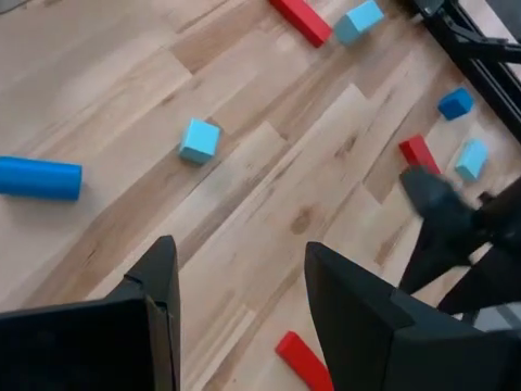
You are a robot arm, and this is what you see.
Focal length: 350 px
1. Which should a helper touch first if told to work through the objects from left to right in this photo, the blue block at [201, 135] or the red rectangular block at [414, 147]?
The blue block.
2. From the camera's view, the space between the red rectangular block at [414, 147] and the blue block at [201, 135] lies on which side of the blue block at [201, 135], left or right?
Right.
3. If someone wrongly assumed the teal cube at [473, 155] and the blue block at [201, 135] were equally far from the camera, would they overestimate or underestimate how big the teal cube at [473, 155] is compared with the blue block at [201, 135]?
Underestimate.
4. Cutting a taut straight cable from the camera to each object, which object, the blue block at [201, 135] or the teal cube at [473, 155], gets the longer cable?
The teal cube.
